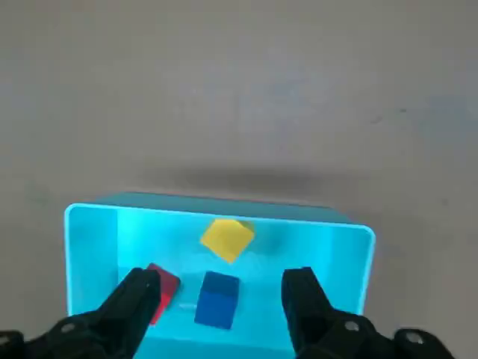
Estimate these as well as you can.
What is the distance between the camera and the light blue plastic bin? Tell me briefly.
The light blue plastic bin is at a depth of 0.376 m.
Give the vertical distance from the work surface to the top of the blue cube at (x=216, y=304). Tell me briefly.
The top of the blue cube at (x=216, y=304) is 0.056 m above the work surface.
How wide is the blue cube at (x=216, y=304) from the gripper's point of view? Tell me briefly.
To fit around the blue cube at (x=216, y=304), the fingers should spread 0.047 m.
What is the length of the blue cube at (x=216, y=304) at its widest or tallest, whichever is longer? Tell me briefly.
The actual length of the blue cube at (x=216, y=304) is close to 0.066 m.
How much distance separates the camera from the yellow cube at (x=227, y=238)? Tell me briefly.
The estimated depth of the yellow cube at (x=227, y=238) from the camera is 0.343 m.
